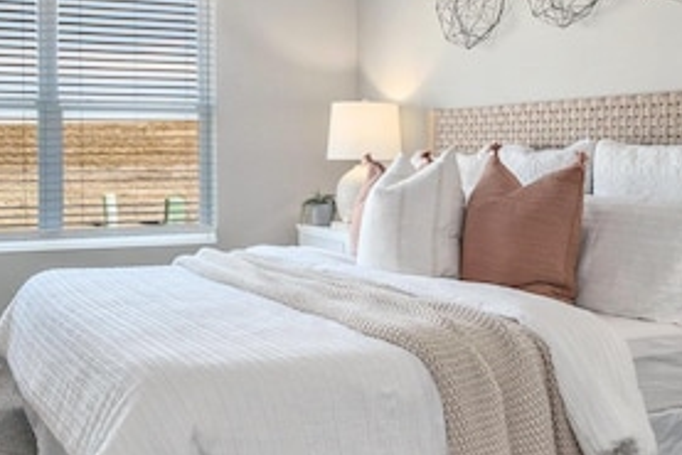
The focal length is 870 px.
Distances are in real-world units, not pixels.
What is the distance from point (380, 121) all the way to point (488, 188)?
1686mm

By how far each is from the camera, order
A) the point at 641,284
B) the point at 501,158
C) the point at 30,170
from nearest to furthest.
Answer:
1. the point at 641,284
2. the point at 501,158
3. the point at 30,170

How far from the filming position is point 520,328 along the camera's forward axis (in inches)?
94.3

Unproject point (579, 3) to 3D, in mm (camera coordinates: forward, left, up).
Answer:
(3696, -980, 936)

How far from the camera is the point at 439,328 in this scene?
90.9 inches

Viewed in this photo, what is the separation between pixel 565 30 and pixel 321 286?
67.7 inches

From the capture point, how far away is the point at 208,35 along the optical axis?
190 inches

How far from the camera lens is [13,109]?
434 centimetres

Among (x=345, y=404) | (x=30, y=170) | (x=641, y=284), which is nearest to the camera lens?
(x=345, y=404)

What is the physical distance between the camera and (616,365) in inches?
96.8

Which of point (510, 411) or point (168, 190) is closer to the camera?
point (510, 411)

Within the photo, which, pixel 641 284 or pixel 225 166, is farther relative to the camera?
pixel 225 166

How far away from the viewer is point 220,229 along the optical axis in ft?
16.1

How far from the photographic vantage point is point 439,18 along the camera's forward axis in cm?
453

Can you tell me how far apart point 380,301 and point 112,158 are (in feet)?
8.22

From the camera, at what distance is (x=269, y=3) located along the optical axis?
495 cm

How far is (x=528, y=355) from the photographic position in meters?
2.32

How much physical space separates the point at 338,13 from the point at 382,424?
11.7ft

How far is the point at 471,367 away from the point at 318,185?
3085 mm

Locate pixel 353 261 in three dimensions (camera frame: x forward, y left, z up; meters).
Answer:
(3.63, -0.04, -0.14)

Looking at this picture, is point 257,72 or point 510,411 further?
point 257,72

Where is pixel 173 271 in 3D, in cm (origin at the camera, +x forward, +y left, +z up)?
(341, 67, -17)

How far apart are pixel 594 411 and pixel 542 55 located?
2.02 m
